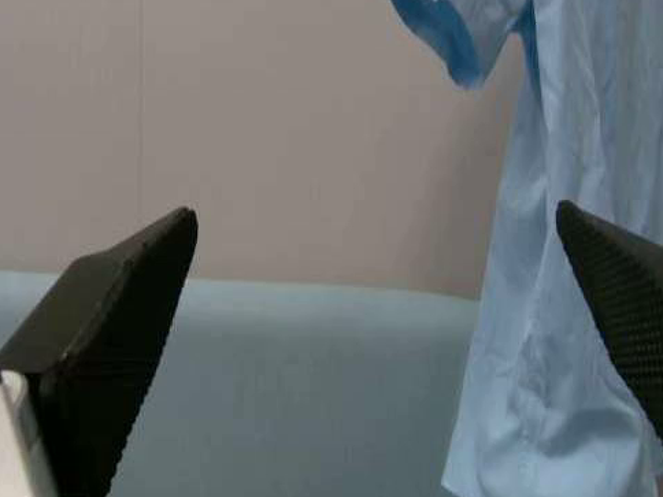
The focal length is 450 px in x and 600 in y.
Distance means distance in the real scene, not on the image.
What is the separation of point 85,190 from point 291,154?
356 millimetres

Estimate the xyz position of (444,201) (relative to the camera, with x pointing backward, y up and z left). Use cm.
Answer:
(-73.8, 5.9, -18.9)

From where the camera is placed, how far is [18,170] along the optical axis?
0.76 m

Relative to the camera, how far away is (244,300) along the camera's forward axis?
2.371 ft

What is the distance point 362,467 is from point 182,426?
283mm

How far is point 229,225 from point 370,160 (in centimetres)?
25.0

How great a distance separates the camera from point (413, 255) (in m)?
0.75

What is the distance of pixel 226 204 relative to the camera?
2.455ft

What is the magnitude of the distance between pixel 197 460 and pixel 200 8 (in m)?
0.55

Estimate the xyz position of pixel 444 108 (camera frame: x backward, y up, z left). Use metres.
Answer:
(-0.729, 0.174, -0.188)

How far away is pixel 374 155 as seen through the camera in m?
0.74

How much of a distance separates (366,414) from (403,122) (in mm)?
355

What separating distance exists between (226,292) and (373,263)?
0.24 meters

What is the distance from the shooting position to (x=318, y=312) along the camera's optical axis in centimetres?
71.2

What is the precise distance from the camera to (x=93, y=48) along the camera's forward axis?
750 millimetres

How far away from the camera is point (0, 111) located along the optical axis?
29.97 inches

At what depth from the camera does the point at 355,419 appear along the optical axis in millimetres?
674

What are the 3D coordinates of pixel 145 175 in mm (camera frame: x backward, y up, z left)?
(-753, 93, 314)
